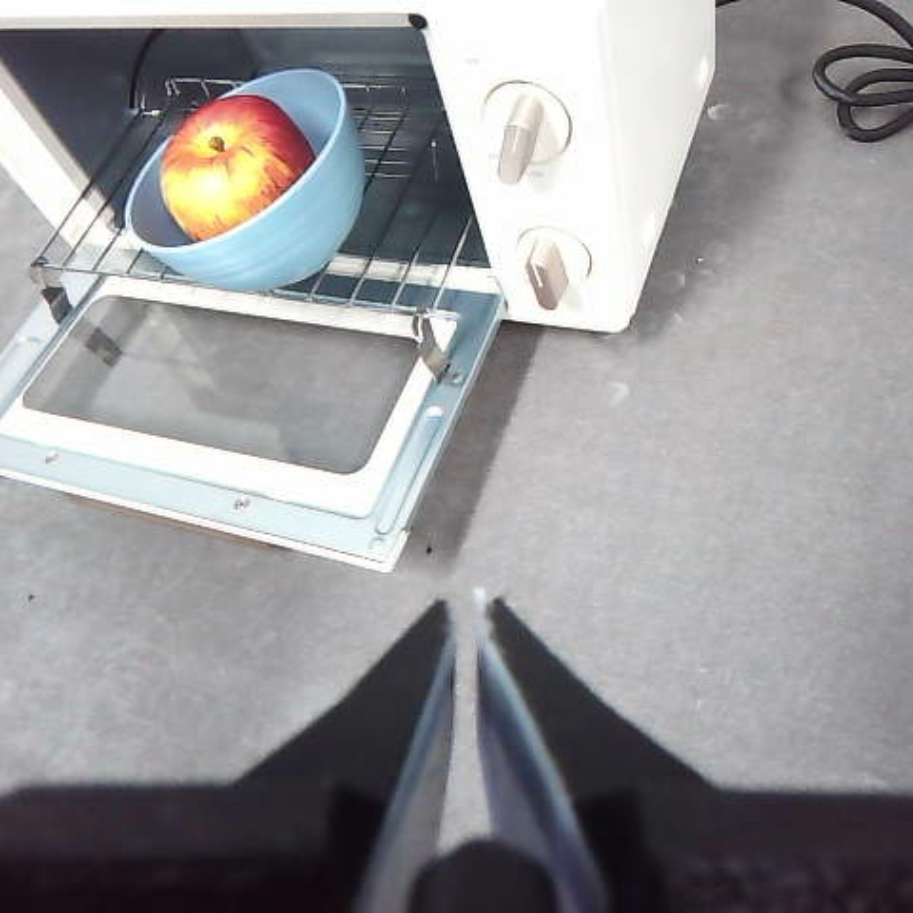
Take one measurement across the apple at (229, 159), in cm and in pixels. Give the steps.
Actual size ≈ 6.9 cm
Edge pixels: (167, 206), (287, 116)
Apparent size = √((287 − 167)² + (206 − 116)²) = 150 px
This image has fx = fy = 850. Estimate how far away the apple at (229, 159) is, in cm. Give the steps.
Distance = focal length × actual size ÷ apparent size = 850 × 6.9 ÷ 150 = 39.1 cm
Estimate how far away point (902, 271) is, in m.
0.458
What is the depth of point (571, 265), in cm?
40.6
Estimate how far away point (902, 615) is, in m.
0.363
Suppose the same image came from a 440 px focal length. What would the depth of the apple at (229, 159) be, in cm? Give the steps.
Distance = focal length × actual size ÷ apparent size = 440 × 6.9 ÷ 150 = 20.2 cm
